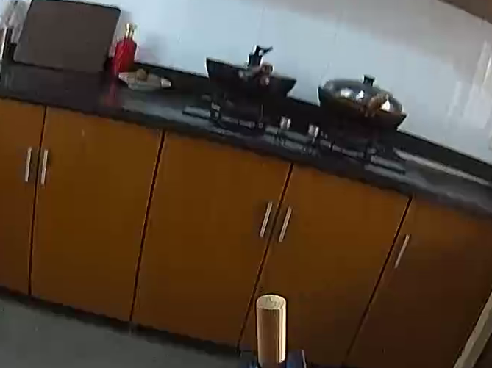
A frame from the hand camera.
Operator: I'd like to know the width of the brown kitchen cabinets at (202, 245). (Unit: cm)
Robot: That'd be about 37.4 centimeters.
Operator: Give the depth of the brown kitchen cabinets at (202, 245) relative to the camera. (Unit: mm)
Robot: 1373 millimeters.
